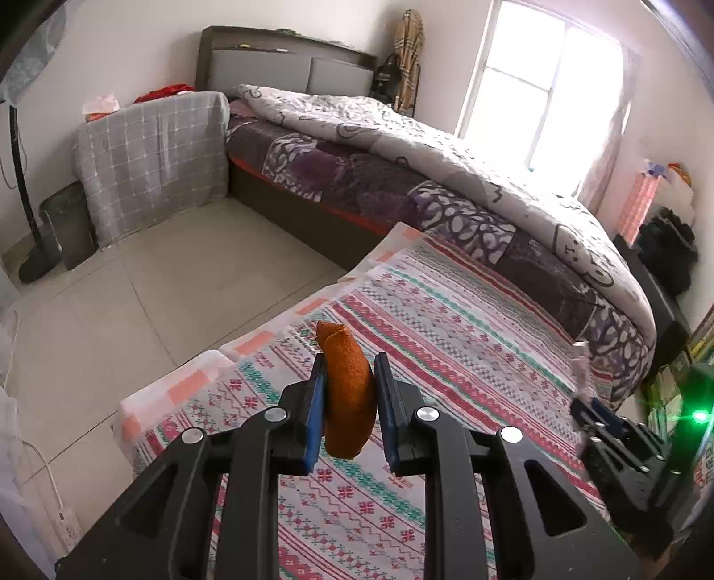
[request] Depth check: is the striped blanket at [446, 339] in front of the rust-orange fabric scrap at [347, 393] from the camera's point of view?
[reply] No.
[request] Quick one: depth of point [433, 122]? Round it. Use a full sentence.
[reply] Point [433, 122] has a depth from the camera of 224 centimeters.
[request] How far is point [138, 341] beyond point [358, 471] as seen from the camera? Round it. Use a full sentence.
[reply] The offset in depth of point [138, 341] relative to point [358, 471] is 31 centimeters.
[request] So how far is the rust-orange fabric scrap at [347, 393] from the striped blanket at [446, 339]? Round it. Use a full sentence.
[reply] The striped blanket at [446, 339] lies at a distance from the rust-orange fabric scrap at [347, 393] of about 34 centimeters.
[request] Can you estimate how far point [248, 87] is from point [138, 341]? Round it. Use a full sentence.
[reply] distance from point [138, 341] to point [248, 87] is roughly 123 centimeters
